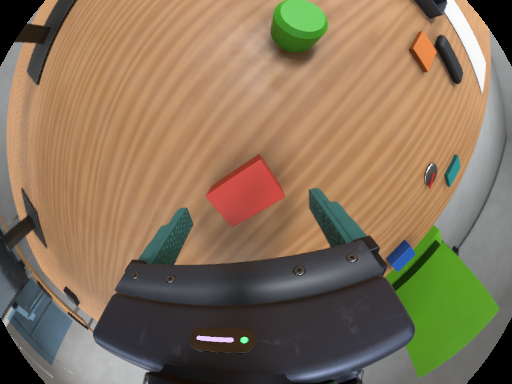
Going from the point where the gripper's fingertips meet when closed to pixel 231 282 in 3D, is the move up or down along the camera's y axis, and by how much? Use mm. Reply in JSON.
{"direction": "down", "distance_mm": 17}

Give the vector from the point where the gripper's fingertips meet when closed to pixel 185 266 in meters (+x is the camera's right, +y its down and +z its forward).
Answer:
(-0.022, 0.017, -0.088)

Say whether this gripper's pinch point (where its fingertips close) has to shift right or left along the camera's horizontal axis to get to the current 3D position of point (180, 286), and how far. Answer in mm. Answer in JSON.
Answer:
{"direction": "left", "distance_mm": 21}

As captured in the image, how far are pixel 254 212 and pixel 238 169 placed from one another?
5.6cm

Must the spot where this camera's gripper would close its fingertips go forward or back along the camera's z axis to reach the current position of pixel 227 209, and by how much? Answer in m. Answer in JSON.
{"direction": "forward", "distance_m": 0.055}

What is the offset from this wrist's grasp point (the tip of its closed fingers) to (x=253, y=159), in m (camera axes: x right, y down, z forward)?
(0.004, -0.053, 0.051)

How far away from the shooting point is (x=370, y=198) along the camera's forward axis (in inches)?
9.55

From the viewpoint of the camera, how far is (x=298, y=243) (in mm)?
274

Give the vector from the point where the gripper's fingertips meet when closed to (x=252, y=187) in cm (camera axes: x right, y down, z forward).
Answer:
(0.3, -2.0, 4.4)

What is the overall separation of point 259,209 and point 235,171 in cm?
5.5

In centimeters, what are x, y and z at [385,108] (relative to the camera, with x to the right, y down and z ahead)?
(19.3, -12.4, 18.3)

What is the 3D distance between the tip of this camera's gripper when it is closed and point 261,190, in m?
0.05

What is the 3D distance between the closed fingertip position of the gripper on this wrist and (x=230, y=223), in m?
0.07

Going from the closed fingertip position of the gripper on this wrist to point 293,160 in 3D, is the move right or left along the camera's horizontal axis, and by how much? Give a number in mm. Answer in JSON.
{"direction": "right", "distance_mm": 56}

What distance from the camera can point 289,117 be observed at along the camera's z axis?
19.5cm

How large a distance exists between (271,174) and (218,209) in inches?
3.04

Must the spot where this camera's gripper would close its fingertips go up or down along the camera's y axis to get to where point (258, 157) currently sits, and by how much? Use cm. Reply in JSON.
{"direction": "up", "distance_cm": 5.4}

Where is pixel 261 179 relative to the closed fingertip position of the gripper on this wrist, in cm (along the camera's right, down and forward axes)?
(1.4, -2.9, 4.0)

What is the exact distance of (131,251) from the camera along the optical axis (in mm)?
288

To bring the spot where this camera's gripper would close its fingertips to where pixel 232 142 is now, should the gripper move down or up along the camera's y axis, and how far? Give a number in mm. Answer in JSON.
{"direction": "up", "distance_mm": 77}
